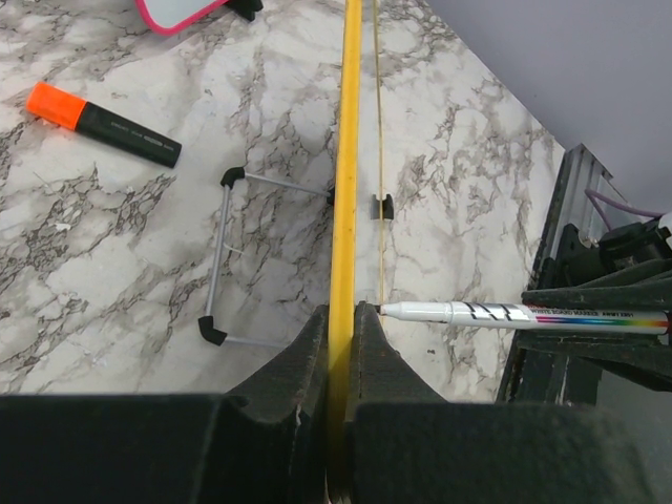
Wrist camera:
**Suppose the yellow strip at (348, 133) and the orange cap at (51, 104) trade spots. Would the yellow strip then be the one farther left in the image?
A) yes
B) no**
A

**Assuming they are the same real size, which would fill less of this camera's frame, the orange cap at (51, 104) or the yellow strip?
A) the yellow strip
B) the orange cap**
B

**Someone faces the lens and wants the orange cap at (51, 104). Starting from the yellow strip, which way should they reach, their right or left?
A) left
B) right**
B

